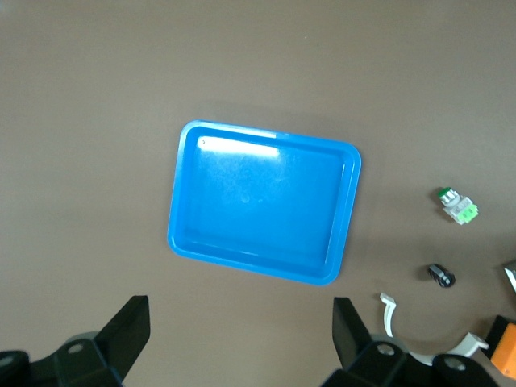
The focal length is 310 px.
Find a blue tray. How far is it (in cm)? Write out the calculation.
Pixel: (264, 197)
Endpoints: (173, 187), (350, 216)
Size in pixels = √((350 - 173)² + (216 - 187)²) = 179 px
Physical size ≈ 33.5 cm
Depth = focal length × physical size / size in pixels = 310 × 33.5 / 179 = 58.0 cm
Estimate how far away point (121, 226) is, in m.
0.65
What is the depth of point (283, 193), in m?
0.59
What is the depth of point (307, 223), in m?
0.59
